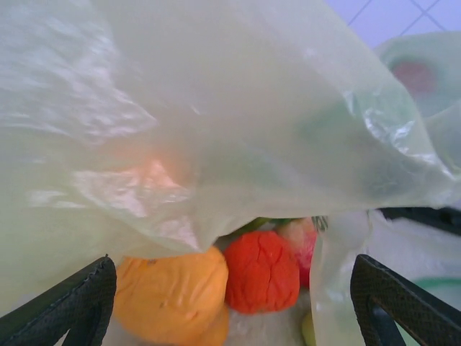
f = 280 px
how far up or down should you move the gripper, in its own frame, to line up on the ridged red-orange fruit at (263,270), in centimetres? 6.8 centimeters down.
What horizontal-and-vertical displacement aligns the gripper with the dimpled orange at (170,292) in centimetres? 3.2 centimeters left / 4.8 centimeters down.
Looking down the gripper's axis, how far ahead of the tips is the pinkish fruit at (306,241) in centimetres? About 10.4 centimeters.
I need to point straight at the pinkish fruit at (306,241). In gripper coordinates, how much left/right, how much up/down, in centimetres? 5.9 centimeters right / 7.6 centimeters down.
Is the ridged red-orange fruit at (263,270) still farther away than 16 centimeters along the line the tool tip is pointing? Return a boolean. False
